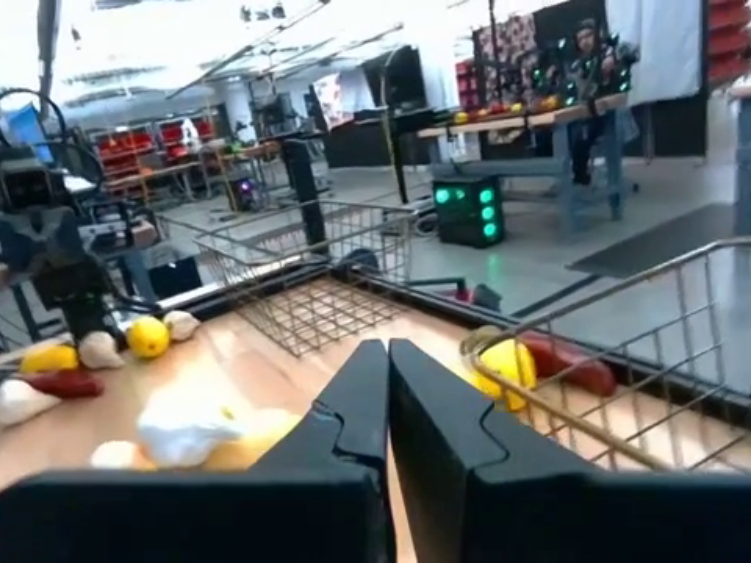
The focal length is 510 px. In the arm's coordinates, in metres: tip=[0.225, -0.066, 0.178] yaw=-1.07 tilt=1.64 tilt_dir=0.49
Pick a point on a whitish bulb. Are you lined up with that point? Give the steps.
Whitish bulb: at (194, 421)
Spot straight below the gripper: below the picture
Offset right in the picture: about -0.126 m
Offset up in the picture: about 0.197 m
Picture right, in the arm's axes = (cos(yaw), sin(yaw)) = (cos(-1.07), sin(-1.07)) = (0.480, -0.877)
Picture up, in the arm's axes = (-sin(yaw), cos(yaw)) = (0.877, 0.480)
Move = offset right * picture right + offset up * picture up = -0.126 * (0.480, -0.877) + 0.197 * (0.877, 0.480) = (0.112, 0.205) m
Target = tip + move = (0.225, -0.066) + (0.112, 0.205) = (0.337, 0.139) m
Distance to move = sqrt(0.112^2 + 0.205^2) = 0.234 m
Lined up (within 0.02 m)? 0.234 >= 0.02, so no
